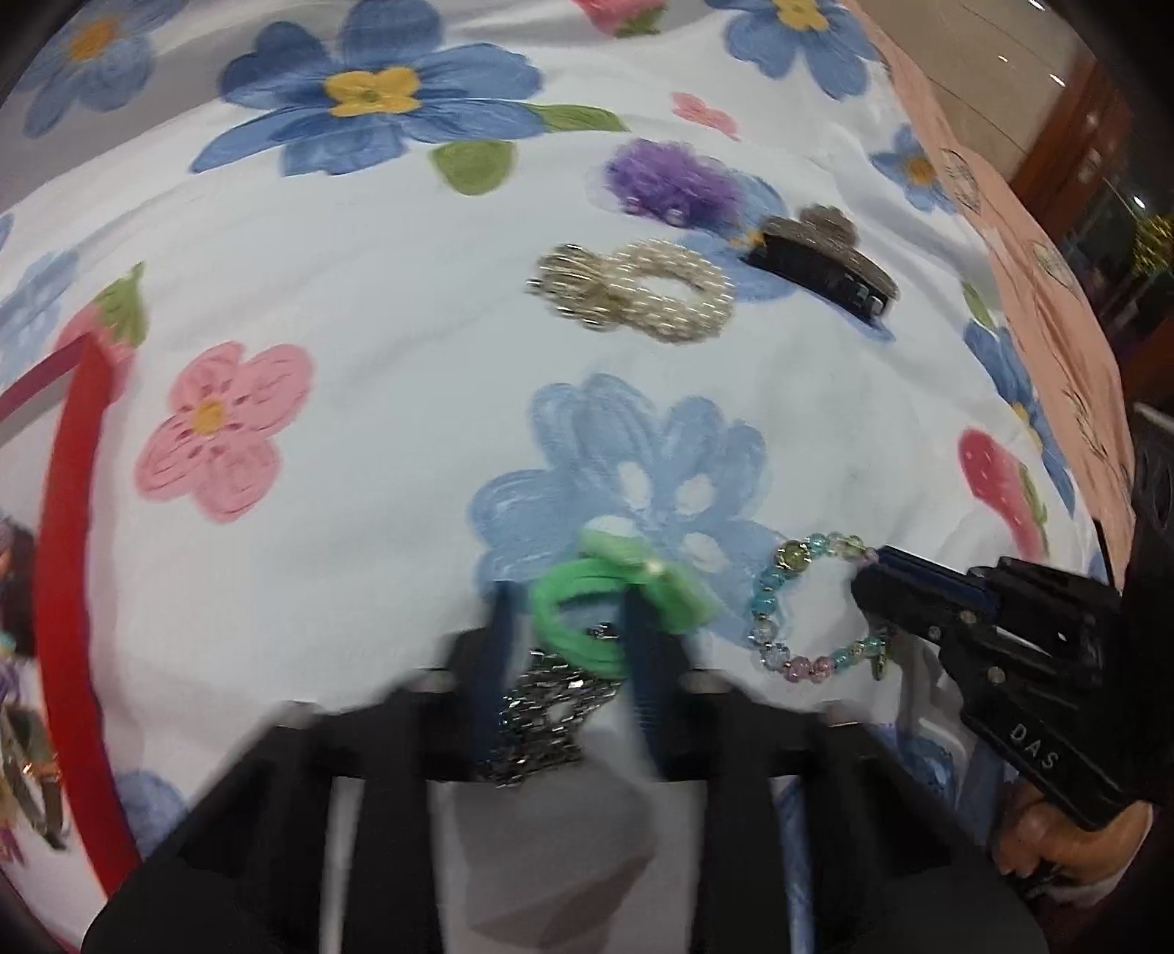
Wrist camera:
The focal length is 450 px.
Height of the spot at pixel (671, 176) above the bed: 1.8cm
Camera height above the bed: 12.8cm
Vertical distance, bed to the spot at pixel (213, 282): 0.0cm
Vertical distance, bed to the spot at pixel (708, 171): 2.1cm
